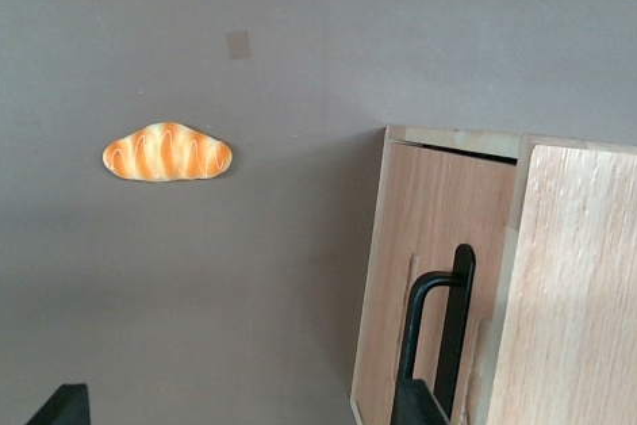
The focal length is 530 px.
Operator: If the camera swivels sideways, in which direction, right or left, does the cabinet box located at (614, 313) get centred before it is lost?
Robot: right
Operator: Should a centred tool travel away from or towards the left side of the frame to grab the cabinet box located at (614, 313)?
Robot: away from
